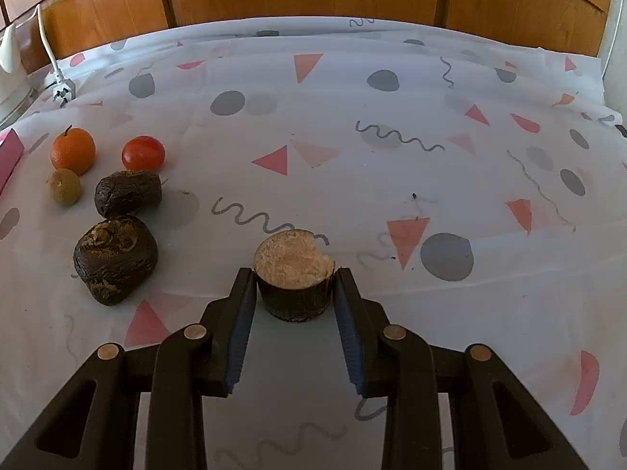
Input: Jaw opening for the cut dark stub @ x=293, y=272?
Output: Close to 0.029 m.
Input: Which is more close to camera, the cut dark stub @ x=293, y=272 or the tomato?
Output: The cut dark stub is nearer the lens.
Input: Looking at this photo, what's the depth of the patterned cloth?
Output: About 0.170 m.
